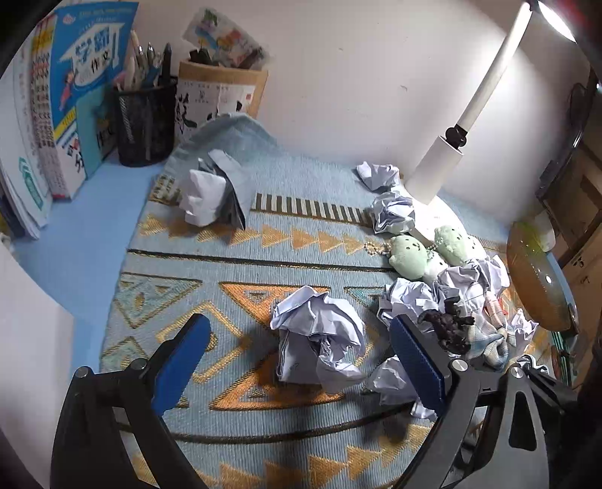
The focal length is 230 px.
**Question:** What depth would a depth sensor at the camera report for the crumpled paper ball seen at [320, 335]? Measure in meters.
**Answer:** Roughly 0.109 m.

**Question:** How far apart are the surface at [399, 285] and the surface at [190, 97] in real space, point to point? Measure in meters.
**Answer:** Roughly 0.248 m.

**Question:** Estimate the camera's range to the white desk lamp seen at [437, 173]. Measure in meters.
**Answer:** Roughly 0.272 m.

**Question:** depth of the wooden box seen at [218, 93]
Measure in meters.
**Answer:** Roughly 0.169 m.

